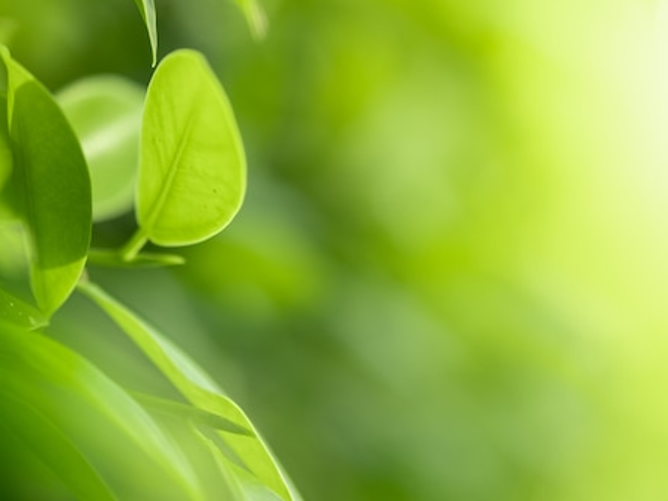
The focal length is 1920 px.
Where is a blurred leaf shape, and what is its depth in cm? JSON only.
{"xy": [47, 186], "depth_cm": 40.1}
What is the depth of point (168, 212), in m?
0.43
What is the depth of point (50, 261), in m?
0.40
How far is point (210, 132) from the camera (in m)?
0.41
